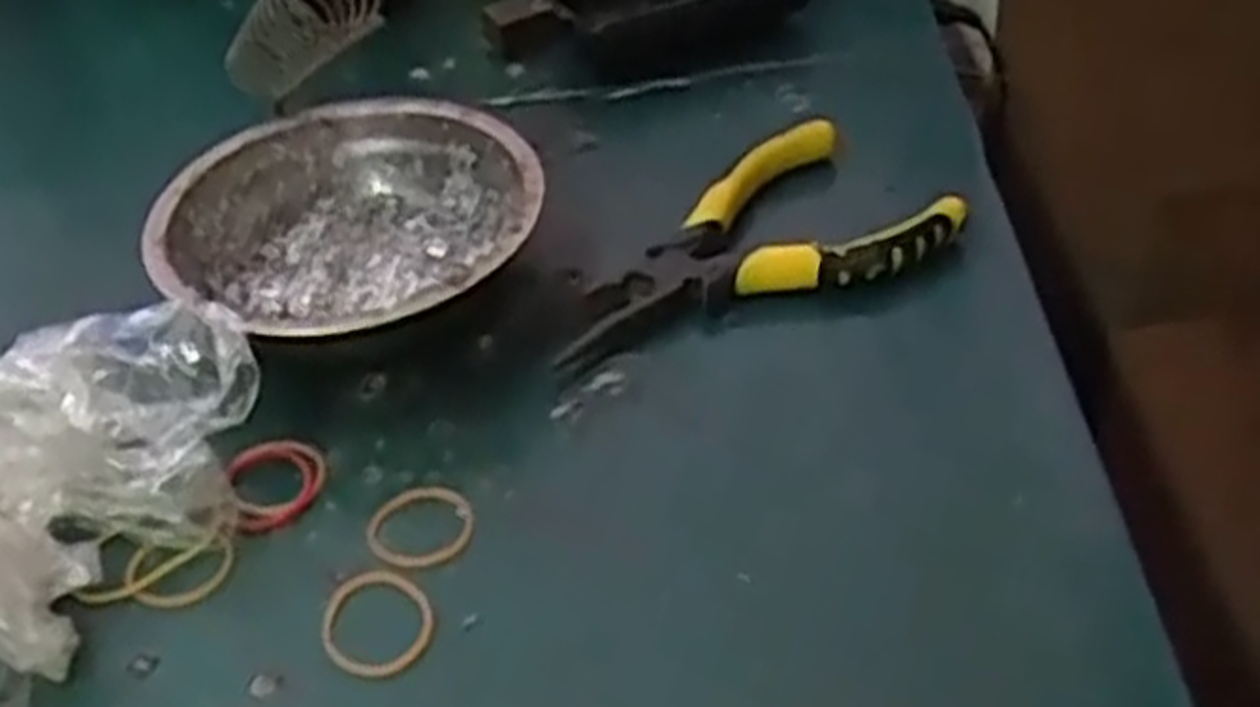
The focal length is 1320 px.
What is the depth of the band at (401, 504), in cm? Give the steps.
Opposite edges: (366, 528), (474, 528)
Physical size across the view ≈ 3.1 cm
Apparent size = 474 − 366 = 108 px
Depth = focal length × physical size / apparent size = 1320 × 3.1 / 108 = 37.9 cm
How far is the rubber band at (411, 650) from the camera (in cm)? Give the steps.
Opposite edges: (321, 624), (435, 624)
Physical size across the view ≈ 3.1 cm
Apparent size = 435 − 321 = 114 px
Depth = focal length × physical size / apparent size = 1320 × 3.1 / 114 = 35.9 cm
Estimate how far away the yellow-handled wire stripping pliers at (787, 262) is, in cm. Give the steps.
Opposite edges: (561, 349), (966, 225)
Physical size across the view ≈ 14.4 cm
Apparent size = √((966 − 561)² + (349 − 225)²) = 424 px
Depth = focal length × physical size / apparent size = 1320 × 14.4 / 424 = 44.8 cm
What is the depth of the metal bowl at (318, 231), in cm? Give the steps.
Opposite edges: (145, 266), (544, 168)
Physical size across the view ≈ 13.8 cm
Apparent size = √((544 − 145)² + (266 − 168)²) = 411 px
Depth = focal length × physical size / apparent size = 1320 × 13.8 / 411 = 44.3 cm
